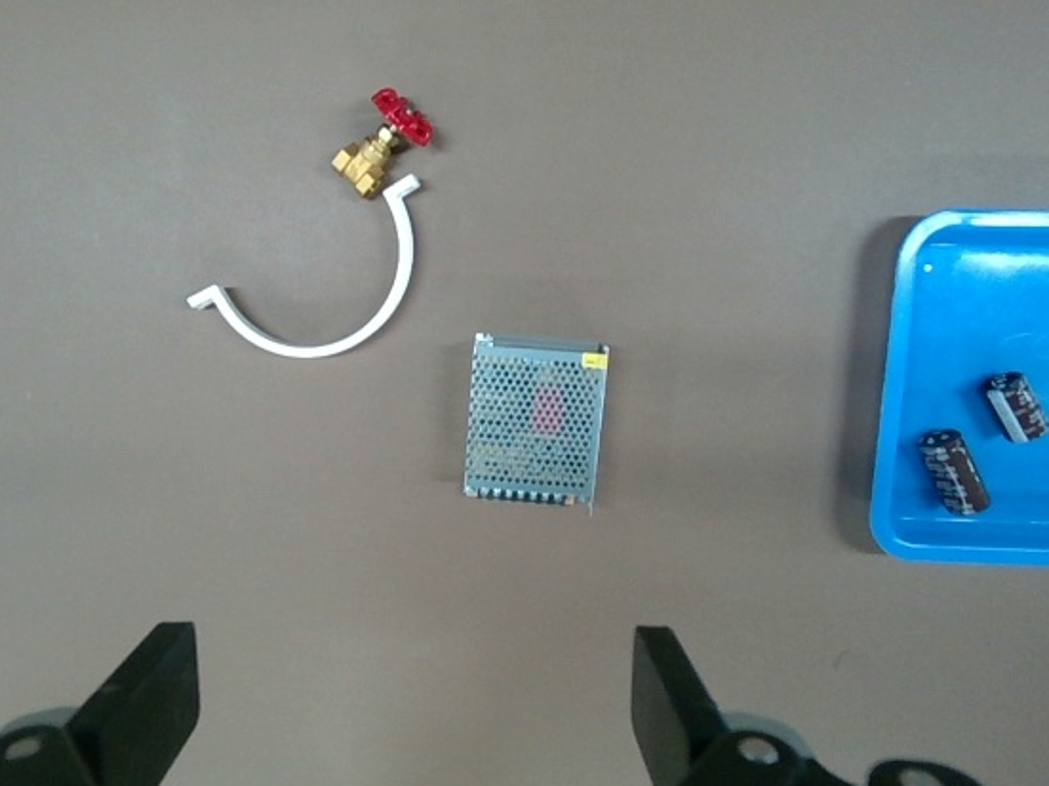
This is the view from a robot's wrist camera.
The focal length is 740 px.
If the robot picked up the tray located at [977, 307], which way would it have to carry it in the image to reach the capacitor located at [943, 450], down or up?
down
Keeping the camera still, which direction would the tray located at [977, 307] have to move to be centred left-to-right in the image? Answer left or right.
left
